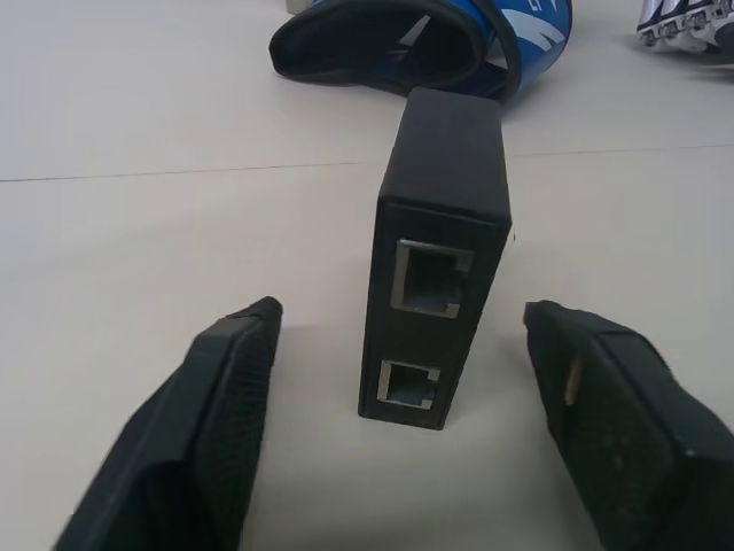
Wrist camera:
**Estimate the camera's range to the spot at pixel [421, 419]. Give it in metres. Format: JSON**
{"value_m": 0.095}

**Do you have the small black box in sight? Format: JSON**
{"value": true}

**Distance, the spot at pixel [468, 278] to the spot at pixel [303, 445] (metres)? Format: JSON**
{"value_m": 0.050}

